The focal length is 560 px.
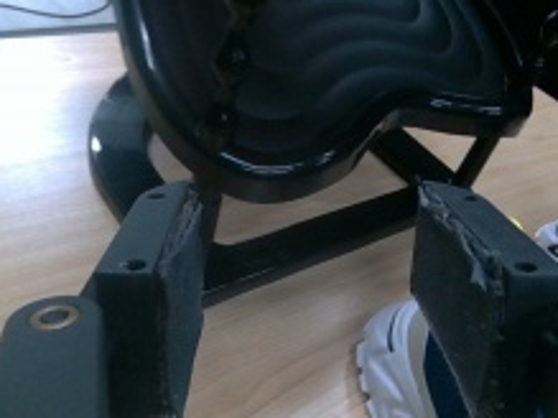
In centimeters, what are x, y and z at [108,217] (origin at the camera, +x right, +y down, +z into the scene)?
(-10.7, 0.6, 34.5)

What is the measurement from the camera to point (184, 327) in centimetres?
9.1

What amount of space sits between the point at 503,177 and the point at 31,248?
1.284 ft

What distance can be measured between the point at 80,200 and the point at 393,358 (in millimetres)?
214

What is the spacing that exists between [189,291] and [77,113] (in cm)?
35.8

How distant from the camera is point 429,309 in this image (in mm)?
105

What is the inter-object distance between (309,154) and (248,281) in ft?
0.326

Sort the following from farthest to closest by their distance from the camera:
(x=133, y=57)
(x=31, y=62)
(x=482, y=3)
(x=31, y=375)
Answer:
1. (x=31, y=62)
2. (x=482, y=3)
3. (x=133, y=57)
4. (x=31, y=375)

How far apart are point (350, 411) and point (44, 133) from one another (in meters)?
0.279

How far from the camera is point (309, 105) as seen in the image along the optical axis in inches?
11.42

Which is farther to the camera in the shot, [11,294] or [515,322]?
[11,294]

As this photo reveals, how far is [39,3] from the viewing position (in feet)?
6.059

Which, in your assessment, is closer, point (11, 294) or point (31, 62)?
point (11, 294)

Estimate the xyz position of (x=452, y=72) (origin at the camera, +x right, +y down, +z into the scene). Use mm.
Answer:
(110, -86, 356)

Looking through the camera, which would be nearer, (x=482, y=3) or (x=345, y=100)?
(x=345, y=100)

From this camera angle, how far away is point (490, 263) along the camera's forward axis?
0.082m

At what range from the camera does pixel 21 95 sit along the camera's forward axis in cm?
41.7

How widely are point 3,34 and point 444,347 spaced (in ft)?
6.186

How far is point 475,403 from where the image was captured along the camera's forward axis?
0.085 meters

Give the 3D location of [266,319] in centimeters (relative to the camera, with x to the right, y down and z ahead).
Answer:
(-0.7, 6.4, 31.6)

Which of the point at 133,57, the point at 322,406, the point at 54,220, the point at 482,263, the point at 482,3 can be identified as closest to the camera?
the point at 482,263

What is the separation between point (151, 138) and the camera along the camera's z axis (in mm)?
412

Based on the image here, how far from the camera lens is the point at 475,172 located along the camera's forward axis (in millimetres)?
429
